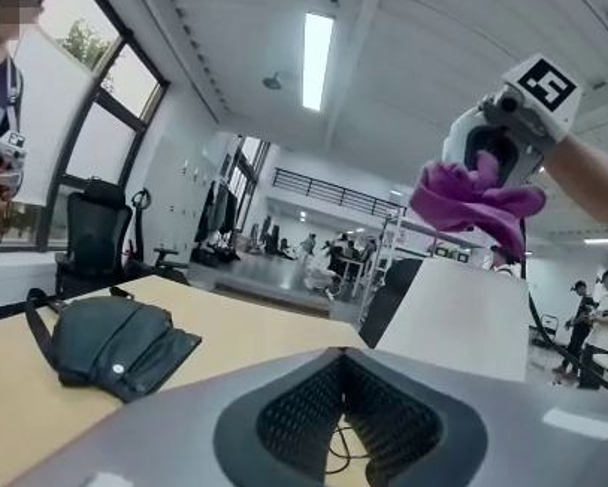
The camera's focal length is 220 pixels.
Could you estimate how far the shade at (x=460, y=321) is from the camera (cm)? ~18.8 cm
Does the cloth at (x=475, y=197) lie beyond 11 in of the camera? no
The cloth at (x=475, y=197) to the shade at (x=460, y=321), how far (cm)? ~12.6 cm
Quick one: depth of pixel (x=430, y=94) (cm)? ~179.6 cm
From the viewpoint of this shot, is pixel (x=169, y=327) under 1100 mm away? yes
